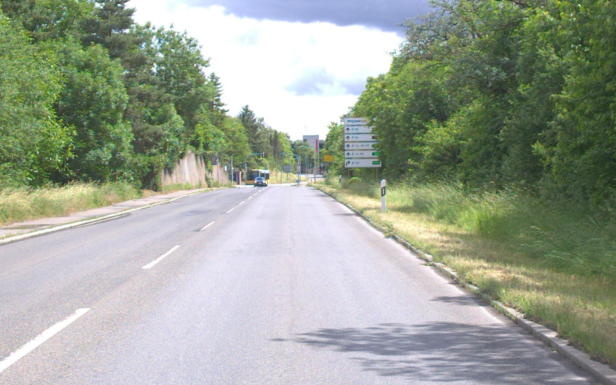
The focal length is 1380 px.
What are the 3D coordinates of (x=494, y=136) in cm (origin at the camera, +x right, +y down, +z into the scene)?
(600, -178, 4446)

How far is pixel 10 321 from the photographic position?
14034 mm

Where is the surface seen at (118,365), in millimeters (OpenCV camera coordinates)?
(-1464, 1327, 10712)

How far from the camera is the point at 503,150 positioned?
1728 inches

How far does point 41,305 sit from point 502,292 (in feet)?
17.1

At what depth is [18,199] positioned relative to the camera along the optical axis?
41.9 m

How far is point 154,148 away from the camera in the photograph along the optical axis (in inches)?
3142

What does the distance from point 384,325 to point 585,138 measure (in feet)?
57.5

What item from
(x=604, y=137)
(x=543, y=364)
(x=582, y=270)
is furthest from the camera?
(x=604, y=137)

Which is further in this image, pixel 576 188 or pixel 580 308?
pixel 576 188

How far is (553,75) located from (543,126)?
1.38 m

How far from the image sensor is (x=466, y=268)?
1957 centimetres

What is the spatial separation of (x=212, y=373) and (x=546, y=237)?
1354 centimetres

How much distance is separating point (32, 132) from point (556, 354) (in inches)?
1442

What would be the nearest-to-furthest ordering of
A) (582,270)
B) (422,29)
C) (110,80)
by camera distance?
(582,270)
(110,80)
(422,29)

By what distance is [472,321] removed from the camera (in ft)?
44.7

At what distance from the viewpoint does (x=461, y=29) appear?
75.6m

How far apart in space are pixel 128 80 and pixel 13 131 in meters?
20.0

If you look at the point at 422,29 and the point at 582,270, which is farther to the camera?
the point at 422,29

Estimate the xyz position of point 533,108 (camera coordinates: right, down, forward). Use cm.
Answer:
(646, -239, 3962)

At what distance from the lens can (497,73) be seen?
43.3 metres

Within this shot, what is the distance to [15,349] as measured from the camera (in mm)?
11615

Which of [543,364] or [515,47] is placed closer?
[543,364]
